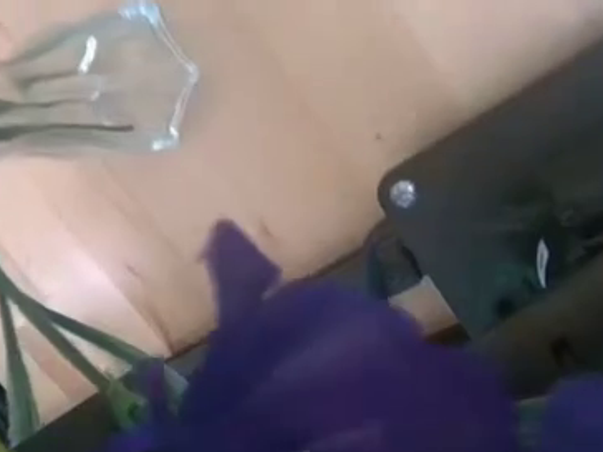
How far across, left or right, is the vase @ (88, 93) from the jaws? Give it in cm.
Maybe 7.6 centimeters left.
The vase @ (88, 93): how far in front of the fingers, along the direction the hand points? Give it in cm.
It's 16.4 centimeters.
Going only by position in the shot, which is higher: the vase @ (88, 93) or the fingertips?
In the shot, the vase @ (88, 93) appears higher than the fingertips.
